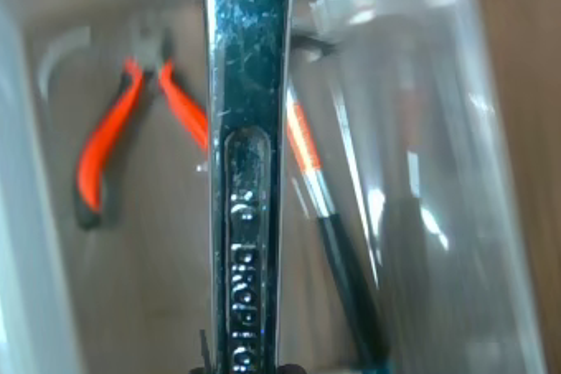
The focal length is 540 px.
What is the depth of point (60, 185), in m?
0.26
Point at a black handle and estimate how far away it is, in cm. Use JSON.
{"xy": [352, 285], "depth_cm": 28.9}
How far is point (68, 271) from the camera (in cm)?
26.0
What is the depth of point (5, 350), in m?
0.25
